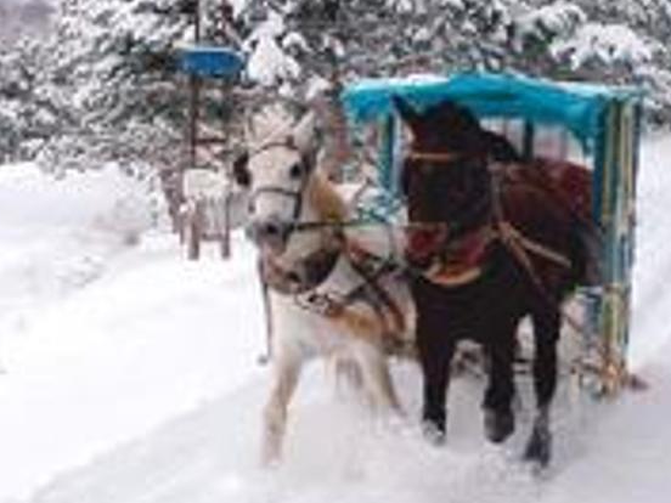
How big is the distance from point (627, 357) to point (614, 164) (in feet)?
8.00

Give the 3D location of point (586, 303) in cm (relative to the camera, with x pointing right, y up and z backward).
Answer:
(150, -31, -953)

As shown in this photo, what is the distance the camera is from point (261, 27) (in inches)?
727

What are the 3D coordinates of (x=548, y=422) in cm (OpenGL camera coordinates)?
(113, -90, -842)

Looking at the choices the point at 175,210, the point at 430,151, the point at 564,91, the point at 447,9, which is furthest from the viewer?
the point at 175,210

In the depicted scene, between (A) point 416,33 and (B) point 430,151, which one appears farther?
(A) point 416,33

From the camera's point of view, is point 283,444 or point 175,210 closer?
point 283,444

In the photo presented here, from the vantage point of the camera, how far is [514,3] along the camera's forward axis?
63.5 ft

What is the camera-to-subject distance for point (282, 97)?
1665cm

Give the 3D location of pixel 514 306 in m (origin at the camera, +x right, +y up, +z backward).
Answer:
(0.91, -0.28, -8.07)

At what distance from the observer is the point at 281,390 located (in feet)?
26.7

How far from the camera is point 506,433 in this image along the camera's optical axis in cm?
837

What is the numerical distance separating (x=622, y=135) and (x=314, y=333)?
2544 mm

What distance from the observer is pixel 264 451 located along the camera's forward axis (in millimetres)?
8185

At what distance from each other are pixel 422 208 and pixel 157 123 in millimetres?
14011

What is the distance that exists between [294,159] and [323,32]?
39.4 feet

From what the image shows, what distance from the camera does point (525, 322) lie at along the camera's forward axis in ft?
33.4

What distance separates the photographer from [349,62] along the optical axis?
19720 millimetres

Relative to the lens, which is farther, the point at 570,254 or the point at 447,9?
the point at 447,9

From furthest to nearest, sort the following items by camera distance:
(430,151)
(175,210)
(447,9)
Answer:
(175,210) → (447,9) → (430,151)

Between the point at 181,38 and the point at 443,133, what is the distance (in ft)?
39.5

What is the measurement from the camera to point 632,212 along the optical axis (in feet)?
33.3

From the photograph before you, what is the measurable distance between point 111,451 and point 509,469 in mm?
2129
